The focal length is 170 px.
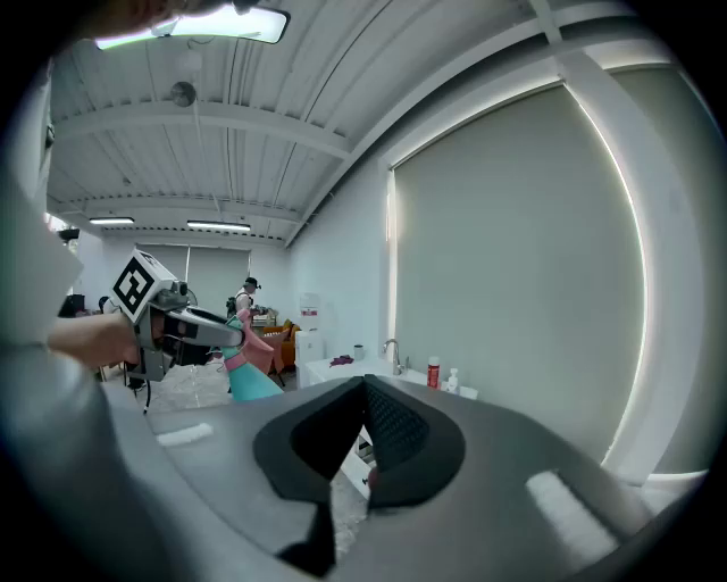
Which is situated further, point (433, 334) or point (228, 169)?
point (228, 169)

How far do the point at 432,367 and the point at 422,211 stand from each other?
1088 millimetres

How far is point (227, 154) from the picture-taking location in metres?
1.39

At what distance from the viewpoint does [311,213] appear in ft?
9.79

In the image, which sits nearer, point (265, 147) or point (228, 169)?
point (265, 147)

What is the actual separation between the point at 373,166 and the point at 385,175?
0.20m

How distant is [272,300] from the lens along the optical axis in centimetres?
454.5

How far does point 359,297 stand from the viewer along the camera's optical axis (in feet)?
5.32

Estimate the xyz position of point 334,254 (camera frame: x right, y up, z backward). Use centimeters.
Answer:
(-37.9, 45.3, -215.2)

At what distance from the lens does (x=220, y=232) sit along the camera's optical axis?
391.6 centimetres

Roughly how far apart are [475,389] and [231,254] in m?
5.71

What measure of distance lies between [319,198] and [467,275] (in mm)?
2279

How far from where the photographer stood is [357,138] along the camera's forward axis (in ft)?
4.55

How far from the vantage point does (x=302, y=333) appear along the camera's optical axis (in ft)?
6.92

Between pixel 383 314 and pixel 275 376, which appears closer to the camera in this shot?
pixel 383 314

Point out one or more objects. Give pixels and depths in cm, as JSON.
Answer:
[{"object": "bottle", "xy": [434, 373], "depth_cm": 82.8}]

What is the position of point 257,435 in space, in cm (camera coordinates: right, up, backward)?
(-4.3, -5.9, -5.0)

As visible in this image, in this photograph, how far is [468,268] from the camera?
93.8 cm
